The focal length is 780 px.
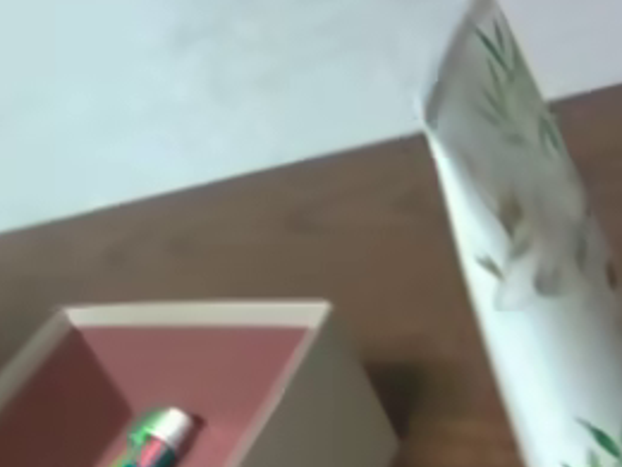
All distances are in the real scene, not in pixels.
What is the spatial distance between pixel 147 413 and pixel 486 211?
1.062ft

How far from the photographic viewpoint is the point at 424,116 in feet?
0.686

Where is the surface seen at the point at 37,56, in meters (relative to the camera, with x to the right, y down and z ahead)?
(-0.274, -0.181, 0.755)

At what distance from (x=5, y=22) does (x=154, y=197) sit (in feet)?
0.761

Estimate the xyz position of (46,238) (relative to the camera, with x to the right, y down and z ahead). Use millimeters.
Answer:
(-297, 4, 842)

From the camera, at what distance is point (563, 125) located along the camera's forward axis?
59.2 cm

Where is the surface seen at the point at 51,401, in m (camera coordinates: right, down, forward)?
(-0.151, 0.098, 0.433)

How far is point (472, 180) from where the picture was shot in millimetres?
211

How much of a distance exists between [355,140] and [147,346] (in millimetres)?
333

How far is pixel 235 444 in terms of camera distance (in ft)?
1.417

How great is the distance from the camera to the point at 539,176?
226mm

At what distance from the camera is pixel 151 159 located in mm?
788

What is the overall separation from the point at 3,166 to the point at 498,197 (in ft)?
2.520

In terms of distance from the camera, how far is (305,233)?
61.3 centimetres

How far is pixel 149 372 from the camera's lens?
0.450m

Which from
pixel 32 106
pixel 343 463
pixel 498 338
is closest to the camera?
pixel 498 338

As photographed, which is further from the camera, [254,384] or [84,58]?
[84,58]

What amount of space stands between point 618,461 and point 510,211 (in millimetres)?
96

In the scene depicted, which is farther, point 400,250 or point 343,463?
point 400,250

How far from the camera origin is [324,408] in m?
0.341

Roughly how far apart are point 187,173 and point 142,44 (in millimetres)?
139

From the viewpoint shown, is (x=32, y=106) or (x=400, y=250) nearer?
(x=400, y=250)

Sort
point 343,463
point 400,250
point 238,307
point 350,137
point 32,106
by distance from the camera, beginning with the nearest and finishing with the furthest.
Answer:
point 343,463, point 238,307, point 400,250, point 350,137, point 32,106
